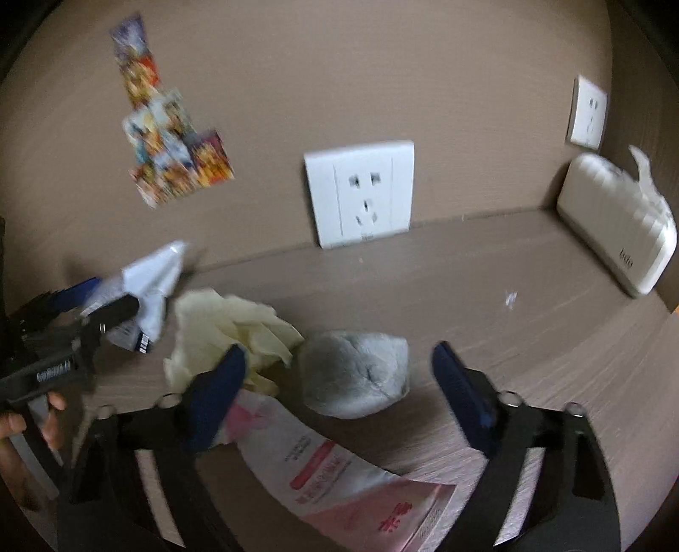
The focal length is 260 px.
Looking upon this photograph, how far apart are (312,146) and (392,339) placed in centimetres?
14.2

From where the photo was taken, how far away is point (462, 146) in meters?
0.186

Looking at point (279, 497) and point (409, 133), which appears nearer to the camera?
point (279, 497)

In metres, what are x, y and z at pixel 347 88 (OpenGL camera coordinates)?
(0.006, 0.129, -0.143)

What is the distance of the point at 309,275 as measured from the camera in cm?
21.2

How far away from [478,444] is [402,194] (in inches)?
7.43

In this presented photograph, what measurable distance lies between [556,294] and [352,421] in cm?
19.6

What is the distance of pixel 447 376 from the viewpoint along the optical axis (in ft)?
0.313

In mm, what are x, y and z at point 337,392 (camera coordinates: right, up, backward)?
(-1, -49, -106)

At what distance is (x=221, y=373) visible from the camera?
0.089 meters

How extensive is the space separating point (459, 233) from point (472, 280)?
0.060 m

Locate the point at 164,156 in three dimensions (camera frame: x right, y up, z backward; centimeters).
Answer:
(-13.0, 9.1, -14.7)

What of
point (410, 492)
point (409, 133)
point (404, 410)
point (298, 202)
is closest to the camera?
point (410, 492)

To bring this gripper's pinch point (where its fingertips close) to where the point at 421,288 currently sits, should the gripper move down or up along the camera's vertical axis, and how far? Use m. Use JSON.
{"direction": "up", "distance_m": 0.029}

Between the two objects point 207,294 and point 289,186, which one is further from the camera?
point 289,186

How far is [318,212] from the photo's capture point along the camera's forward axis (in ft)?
0.671

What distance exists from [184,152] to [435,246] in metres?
0.220

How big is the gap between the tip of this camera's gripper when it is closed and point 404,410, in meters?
0.054

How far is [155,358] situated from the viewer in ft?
0.550

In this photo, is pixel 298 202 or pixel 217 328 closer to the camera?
pixel 217 328

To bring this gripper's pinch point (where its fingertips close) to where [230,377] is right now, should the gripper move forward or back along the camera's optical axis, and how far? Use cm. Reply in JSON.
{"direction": "back", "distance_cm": 3.6}

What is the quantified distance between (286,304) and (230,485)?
136 millimetres

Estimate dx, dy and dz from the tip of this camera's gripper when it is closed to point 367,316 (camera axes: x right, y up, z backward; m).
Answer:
(0.019, 0.010, -0.050)

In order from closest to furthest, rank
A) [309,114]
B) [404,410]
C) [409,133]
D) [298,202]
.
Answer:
1. [404,410]
2. [309,114]
3. [409,133]
4. [298,202]

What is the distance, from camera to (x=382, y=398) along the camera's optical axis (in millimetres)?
108

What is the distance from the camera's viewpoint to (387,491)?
102 millimetres

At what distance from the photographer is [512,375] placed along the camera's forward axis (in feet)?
0.440
